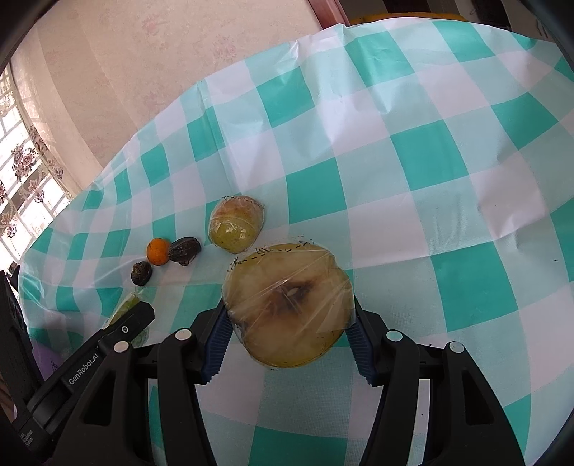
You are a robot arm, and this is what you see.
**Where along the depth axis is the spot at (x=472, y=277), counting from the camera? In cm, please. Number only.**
10.7

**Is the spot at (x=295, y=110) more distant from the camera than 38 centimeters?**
No.

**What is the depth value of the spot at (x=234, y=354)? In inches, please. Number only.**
5.6

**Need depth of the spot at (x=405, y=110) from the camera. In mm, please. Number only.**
161

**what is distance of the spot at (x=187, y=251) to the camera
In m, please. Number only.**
0.231

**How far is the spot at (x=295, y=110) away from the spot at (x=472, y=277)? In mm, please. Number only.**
220

